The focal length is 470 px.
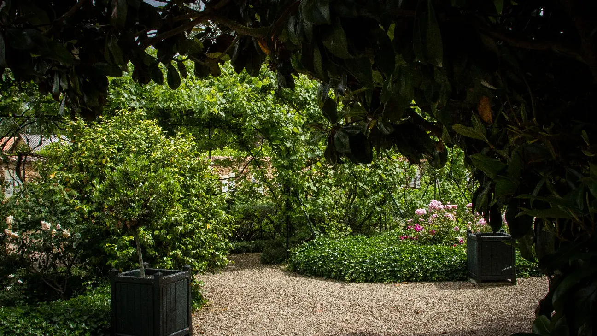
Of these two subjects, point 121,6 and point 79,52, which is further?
point 79,52

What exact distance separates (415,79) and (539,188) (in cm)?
40

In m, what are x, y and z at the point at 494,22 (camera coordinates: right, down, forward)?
(0.68, -0.51, 1.64)

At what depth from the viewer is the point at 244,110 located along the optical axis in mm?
8094

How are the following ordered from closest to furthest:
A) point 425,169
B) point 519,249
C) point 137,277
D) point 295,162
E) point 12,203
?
1. point 519,249
2. point 137,277
3. point 12,203
4. point 295,162
5. point 425,169

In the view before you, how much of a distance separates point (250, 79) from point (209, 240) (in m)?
3.90

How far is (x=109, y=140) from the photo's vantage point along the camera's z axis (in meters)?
5.28

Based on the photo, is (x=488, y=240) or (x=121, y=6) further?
(x=488, y=240)

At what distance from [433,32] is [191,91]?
702 centimetres

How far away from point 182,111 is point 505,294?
17.8ft

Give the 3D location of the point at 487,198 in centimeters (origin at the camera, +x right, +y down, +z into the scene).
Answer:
(50, 8, 126)

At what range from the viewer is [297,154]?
854 centimetres

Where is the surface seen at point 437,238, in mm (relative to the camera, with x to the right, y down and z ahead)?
(2518, 1282, 8531)

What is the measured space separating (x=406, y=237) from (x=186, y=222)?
15.6 feet

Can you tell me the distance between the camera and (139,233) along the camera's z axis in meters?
4.61

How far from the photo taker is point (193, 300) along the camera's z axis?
18.1 ft

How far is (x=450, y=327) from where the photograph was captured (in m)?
4.86

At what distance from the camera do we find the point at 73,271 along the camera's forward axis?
6.09 metres

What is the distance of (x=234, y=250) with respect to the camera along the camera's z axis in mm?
10008

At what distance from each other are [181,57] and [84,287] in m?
3.74

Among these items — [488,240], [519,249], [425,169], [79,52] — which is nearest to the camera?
[519,249]

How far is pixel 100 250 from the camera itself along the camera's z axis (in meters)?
5.16

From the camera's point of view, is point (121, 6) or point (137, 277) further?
point (137, 277)
